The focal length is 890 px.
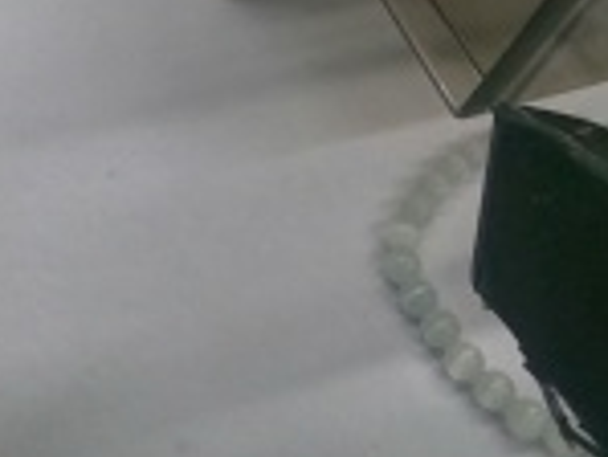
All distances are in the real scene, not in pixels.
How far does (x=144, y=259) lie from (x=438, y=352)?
0.05 m

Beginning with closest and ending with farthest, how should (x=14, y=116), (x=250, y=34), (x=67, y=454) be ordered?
(x=67, y=454)
(x=14, y=116)
(x=250, y=34)

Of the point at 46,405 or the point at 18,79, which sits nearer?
the point at 46,405

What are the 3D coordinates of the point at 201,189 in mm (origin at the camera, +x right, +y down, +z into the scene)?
(-18, -7, 152)

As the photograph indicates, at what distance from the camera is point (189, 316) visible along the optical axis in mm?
140

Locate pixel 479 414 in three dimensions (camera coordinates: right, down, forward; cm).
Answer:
(2.5, 2.8, 14.5)

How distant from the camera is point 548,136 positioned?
0.10 metres

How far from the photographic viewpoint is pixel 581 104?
0.607ft

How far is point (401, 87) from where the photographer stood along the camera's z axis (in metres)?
0.17

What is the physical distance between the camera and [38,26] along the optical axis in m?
0.16

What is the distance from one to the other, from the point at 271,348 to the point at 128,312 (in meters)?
0.02

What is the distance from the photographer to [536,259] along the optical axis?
9.9 cm

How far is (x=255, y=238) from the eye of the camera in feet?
0.49

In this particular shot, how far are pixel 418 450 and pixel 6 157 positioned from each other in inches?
3.15

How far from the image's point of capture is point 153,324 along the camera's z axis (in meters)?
0.14

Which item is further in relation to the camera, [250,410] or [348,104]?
[348,104]
